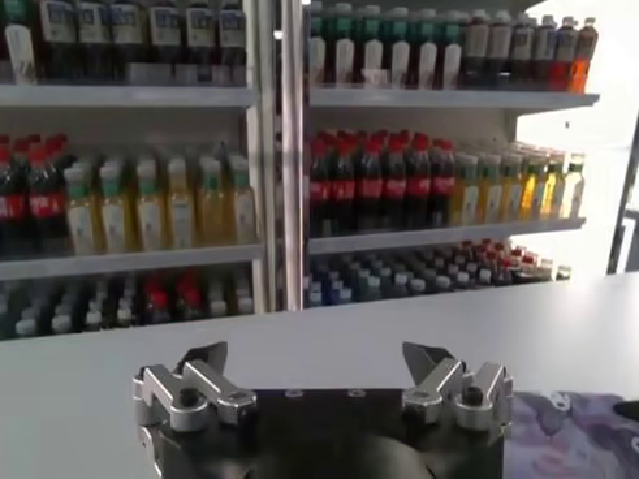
Along the camera's viewing axis, pixel (460,149) is 135 cm out.
Of pixel (208,159) and pixel (441,180), nearest the camera position is pixel (208,159).
Pixel (458,31) has a depth from the camera of 112 cm.
Measured from the camera, the farther of pixel (381,50) and pixel (617,190) is pixel (617,190).
Relative to the camera, pixel (618,259) sits at a depth of 128 cm.
